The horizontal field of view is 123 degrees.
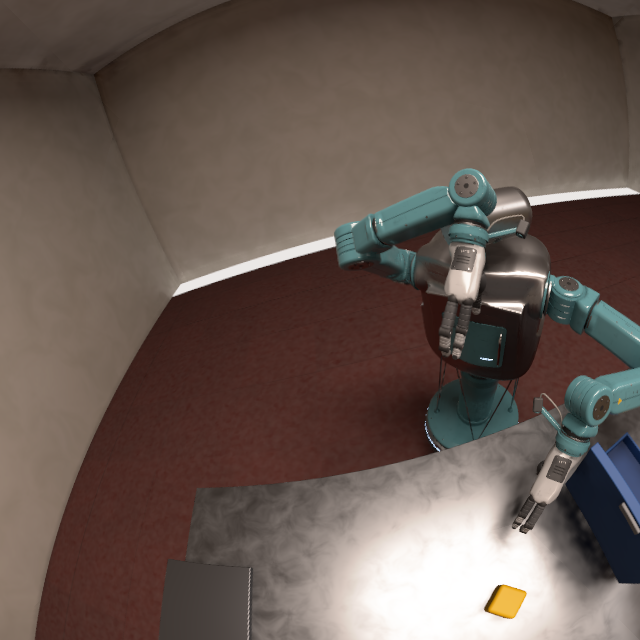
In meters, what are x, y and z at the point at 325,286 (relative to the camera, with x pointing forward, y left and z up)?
(3.059, -0.057, 0.345)

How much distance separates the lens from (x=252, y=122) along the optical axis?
319.2 cm

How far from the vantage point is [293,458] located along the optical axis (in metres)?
1.578

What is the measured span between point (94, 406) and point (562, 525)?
3286mm

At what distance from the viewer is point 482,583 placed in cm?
34.7

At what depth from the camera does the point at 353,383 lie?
1.924 m

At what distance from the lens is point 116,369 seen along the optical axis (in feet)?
8.776

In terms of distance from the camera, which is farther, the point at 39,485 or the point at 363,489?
the point at 39,485

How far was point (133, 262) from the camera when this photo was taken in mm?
3340

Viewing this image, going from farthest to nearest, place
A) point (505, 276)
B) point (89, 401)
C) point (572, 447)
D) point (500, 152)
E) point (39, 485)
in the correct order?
point (500, 152) → point (89, 401) → point (39, 485) → point (505, 276) → point (572, 447)

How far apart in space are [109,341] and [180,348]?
849 millimetres

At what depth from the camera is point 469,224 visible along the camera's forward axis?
0.389m

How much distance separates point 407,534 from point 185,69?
4705mm

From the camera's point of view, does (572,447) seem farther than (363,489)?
No

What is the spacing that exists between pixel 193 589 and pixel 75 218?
3487mm

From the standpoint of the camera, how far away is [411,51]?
264.1 centimetres

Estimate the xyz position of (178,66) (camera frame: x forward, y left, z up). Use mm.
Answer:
(2587, 1856, 3324)

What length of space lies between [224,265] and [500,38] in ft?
18.321

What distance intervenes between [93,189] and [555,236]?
18.281 feet

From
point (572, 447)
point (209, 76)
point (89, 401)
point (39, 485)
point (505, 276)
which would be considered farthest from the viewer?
point (209, 76)

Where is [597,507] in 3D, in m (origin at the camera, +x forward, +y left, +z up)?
(0.280, -0.484, -0.327)

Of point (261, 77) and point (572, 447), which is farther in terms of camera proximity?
point (261, 77)

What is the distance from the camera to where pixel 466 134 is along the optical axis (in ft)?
10.848
